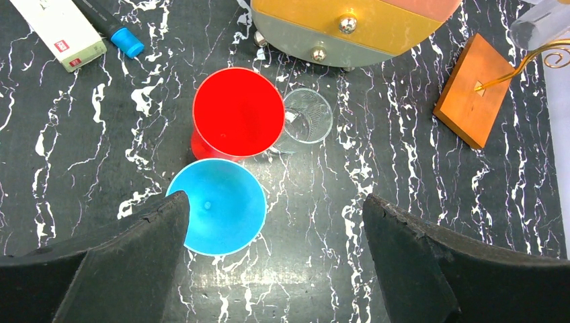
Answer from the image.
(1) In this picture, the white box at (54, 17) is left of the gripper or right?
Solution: left
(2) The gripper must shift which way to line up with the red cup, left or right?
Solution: left
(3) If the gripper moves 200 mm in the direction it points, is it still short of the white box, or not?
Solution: yes
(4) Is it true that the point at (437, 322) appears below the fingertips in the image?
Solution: yes
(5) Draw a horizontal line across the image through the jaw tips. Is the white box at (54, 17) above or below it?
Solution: above
